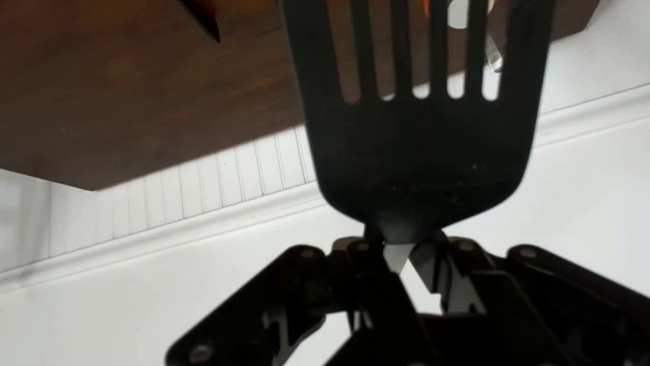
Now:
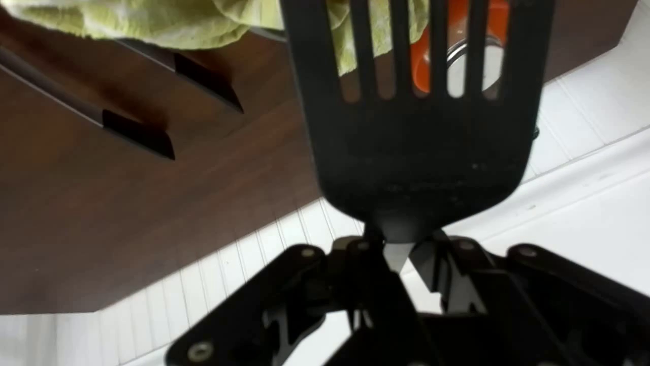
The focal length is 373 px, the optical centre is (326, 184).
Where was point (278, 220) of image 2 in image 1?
[276, 133]
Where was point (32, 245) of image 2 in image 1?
[72, 103]
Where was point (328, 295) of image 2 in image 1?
on the gripper
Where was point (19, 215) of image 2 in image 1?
[74, 70]
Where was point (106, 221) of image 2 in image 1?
[139, 96]
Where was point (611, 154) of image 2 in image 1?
[558, 117]
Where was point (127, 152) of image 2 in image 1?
[180, 32]
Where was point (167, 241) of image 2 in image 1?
[180, 130]
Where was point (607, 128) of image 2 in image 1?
[560, 97]
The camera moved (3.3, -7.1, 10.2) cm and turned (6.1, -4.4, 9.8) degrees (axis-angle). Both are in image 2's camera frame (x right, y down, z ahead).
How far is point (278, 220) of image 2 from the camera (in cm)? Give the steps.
Match in image 1: (276, 133)
Lens distortion: small
Without the rotation = (276, 133) rotated by (-6.1, 4.4, -9.8) degrees = (301, 180)
Shift in y = 180 - 220 = -40 px
Pixels from centre = 180 - 184 = -4 px
Depth = (focal length * move down - pixels from centre * move ahead) / shift = (373 * (-7.1) - (-4) * 10.2) / (-40) = (-2648.3 - (-40.8)) / (-40) = -2607.5 / (-40) = 65.2 cm
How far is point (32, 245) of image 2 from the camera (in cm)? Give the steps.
Match in image 1: (72, 103)
Lens distortion: small
Without the rotation = (72, 103) rotated by (-6.1, 4.4, -9.8) degrees = (108, 186)
Shift in x = 108 - 32 = 76 px
Pixels from centre = 108 - 326 = -218 px
Depth = (focal length * move right - pixels from centre * move ahead) / shift = (373 * 3.3 - (-218) * 10.2) / 76 = (1230.9 - (-2223.6)) / 76 = 3454.5 / 76 = 45.5 cm
